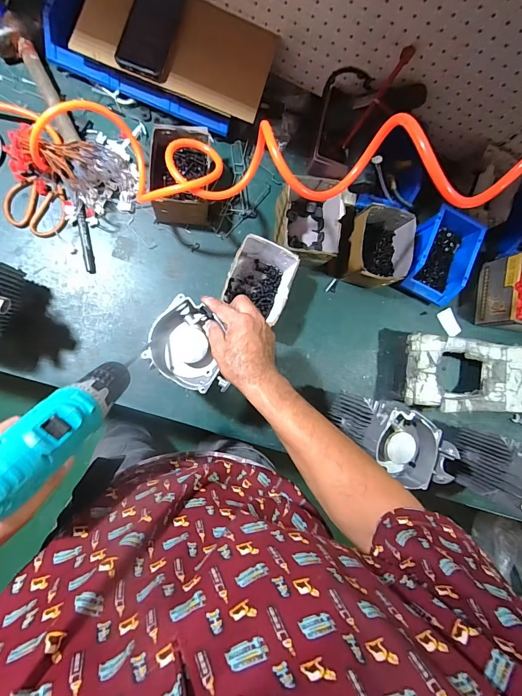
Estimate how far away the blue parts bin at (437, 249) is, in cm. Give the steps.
Edge pixels: (459, 211), (424, 301)
Real span ≈ 20.9 cm
Apparent span = √((459 − 424)² + (301 − 211)²) = 97 px
Focal length ≈ 340 px
Distance from the camera = focal length × real span ÷ apparent span = 340 × 20.9 ÷ 97 = 73.3 cm
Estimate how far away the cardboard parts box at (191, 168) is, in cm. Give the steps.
Edge pixels: (181, 126), (177, 226)
Real span ≈ 18.7 cm
Apparent span = √((181 − 177)² + (226 − 126)²) = 100 px
Distance from the camera = focal length × real span ÷ apparent span = 340 × 18.7 ÷ 100 = 63.6 cm
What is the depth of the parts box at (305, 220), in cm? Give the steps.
Edge pixels: (310, 176), (311, 263)
Real span ≈ 17.4 cm
Apparent span = √((311 − 310)² + (263 − 176)²) = 87 px
Distance from the camera = focal length × real span ÷ apparent span = 340 × 17.4 ÷ 87 = 68.0 cm
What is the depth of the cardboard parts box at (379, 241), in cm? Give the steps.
Edge pixels: (376, 203), (376, 287)
Real span ≈ 17.7 cm
Apparent span = 287 − 203 = 84 px
Distance from the camera = focal length × real span ÷ apparent span = 340 × 17.7 ÷ 84 = 71.6 cm
